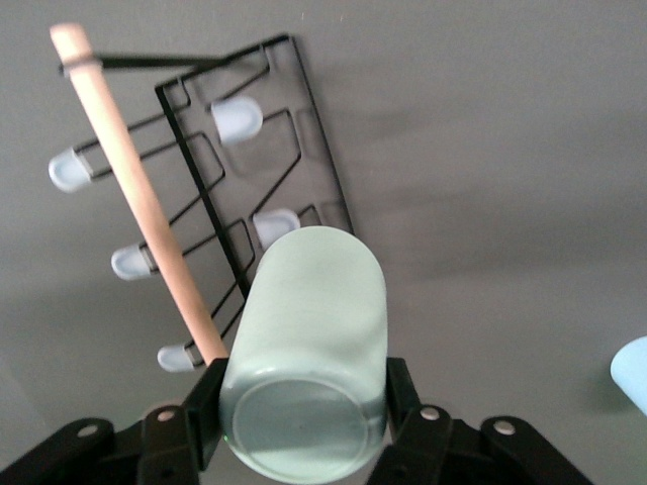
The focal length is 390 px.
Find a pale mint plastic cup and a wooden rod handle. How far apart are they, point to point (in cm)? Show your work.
Pale mint plastic cup: at (304, 403), depth ≈ 12.2 cm
Wooden rod handle: at (68, 35), depth ≈ 17.0 cm
Gap in the image plane ≈ 17.6 cm
Depth gap = 17.0 - 12.2 = 4.8 cm
Straight-line distance = √(gap in the image plane² + depth gap²) = √(17.6² + 4.8²) = 18.2 cm
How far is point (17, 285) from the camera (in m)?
0.460
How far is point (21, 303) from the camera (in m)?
0.471
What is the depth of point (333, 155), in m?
0.351
